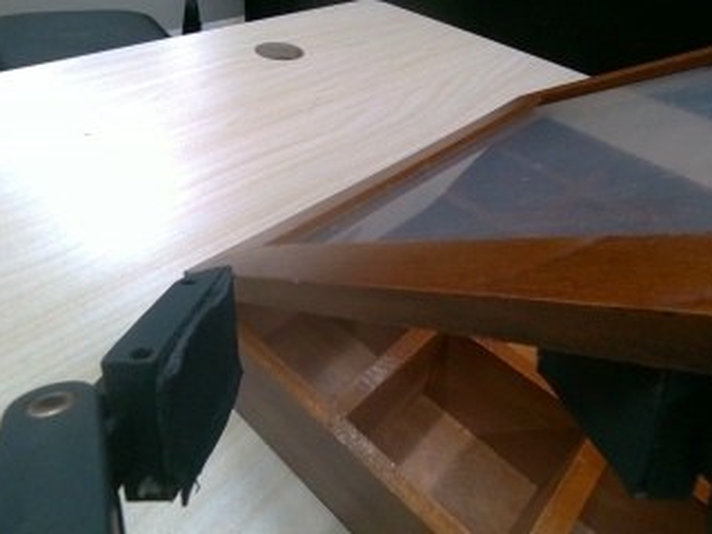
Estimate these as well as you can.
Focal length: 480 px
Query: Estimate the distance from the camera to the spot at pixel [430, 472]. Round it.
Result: 19 cm
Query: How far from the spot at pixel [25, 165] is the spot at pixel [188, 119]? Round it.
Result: 12 cm
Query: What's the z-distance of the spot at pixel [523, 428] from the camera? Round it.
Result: 18 cm
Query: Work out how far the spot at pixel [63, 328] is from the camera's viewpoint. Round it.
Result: 22 cm
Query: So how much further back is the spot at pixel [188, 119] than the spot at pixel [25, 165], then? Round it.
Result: 7 cm
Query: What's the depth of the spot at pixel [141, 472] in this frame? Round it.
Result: 7 cm
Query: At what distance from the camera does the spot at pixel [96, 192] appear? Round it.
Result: 29 cm
